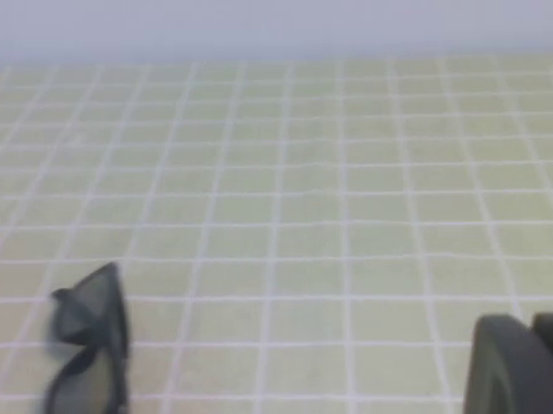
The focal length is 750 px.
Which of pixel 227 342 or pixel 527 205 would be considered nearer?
pixel 227 342

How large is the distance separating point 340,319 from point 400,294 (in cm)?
4.5

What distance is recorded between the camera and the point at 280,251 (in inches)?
20.43

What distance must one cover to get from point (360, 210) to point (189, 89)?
0.270 meters

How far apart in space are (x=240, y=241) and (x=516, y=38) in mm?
393

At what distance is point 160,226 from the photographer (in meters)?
0.551

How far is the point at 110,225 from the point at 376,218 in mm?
195

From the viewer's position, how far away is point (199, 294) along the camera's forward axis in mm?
484

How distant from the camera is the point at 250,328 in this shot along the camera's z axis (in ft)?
1.491

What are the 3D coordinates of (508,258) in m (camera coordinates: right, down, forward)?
(0.151, 0.034, 0.502)

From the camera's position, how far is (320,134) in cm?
65.9

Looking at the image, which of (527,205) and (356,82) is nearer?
(527,205)

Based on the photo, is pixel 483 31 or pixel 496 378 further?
pixel 483 31

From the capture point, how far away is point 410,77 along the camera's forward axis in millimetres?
743

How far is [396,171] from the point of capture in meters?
0.602

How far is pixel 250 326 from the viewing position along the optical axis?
0.456m

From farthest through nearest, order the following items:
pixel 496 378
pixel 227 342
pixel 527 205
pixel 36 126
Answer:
1. pixel 36 126
2. pixel 527 205
3. pixel 227 342
4. pixel 496 378

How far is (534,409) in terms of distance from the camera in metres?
0.083

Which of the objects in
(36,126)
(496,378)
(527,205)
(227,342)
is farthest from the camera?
(36,126)

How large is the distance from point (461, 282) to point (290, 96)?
30.4cm

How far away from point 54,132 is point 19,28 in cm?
18.5

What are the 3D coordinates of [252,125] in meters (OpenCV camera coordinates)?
(-0.021, -0.073, 0.681)

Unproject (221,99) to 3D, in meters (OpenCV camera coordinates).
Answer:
(-0.053, -0.104, 0.728)
